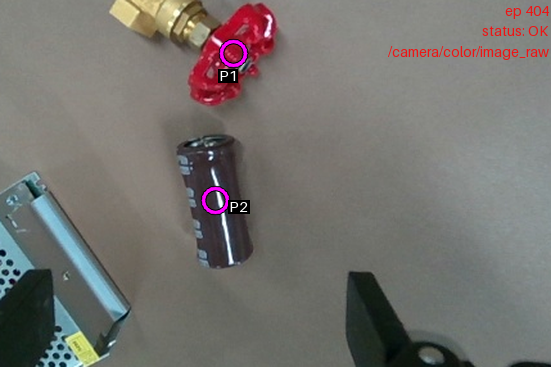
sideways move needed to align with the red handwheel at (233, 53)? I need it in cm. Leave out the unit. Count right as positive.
1.1
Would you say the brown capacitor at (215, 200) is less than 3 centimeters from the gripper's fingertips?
No
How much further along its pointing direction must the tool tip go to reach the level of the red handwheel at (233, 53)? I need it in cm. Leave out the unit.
5.1
